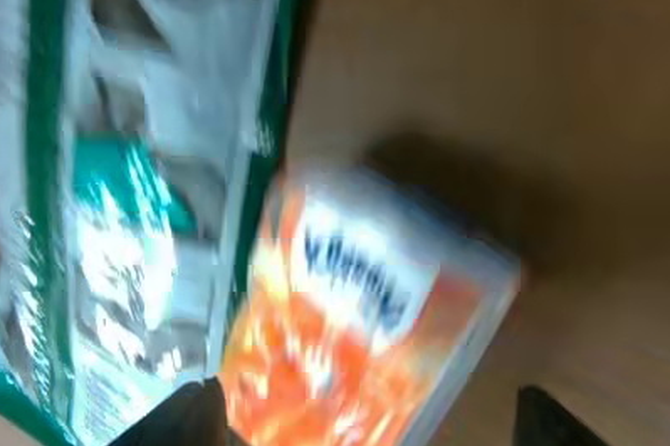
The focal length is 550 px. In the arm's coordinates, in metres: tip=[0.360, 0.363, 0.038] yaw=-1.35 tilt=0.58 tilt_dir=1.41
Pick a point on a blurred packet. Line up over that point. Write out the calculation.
Blurred packet: pixel (360, 334)
Where the gripper would land: (406, 366)
Offset right in the picture ≈ -0.011 m
Offset up in the picture ≈ 0.005 m
Picture right, in the arm's axes = (cos(yaw), sin(yaw)) = (cos(-1.35), sin(-1.35)) = (0.219, -0.976)
Picture up, in the arm's axes = (-sin(yaw), cos(yaw)) = (0.976, 0.219)
Move = offset right · picture right + offset up · picture up = -0.011 · (0.219, -0.976) + 0.005 · (0.976, 0.219) = (0.002, 0.012) m
New position = tip + move = (0.360, 0.363) + (0.002, 0.012) = (0.362, 0.375) m
Length of the move = √(0.002² + 0.012²) = 0.012 m
Lined up to begin with (within 0.02 m)? 0.012 < 0.02, so yes
